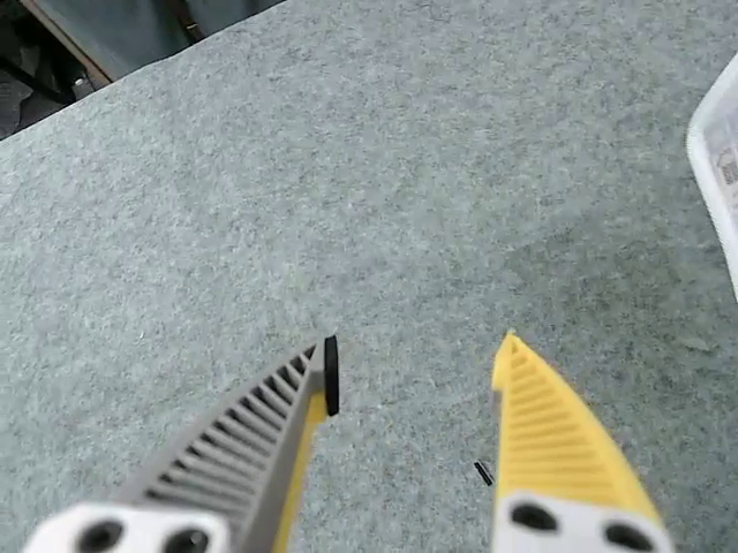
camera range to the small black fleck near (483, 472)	264 mm.
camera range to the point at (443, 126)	348 mm.
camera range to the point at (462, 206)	323 mm.
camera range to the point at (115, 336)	350 mm.
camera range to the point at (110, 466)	317 mm.
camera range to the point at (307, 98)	385 mm.
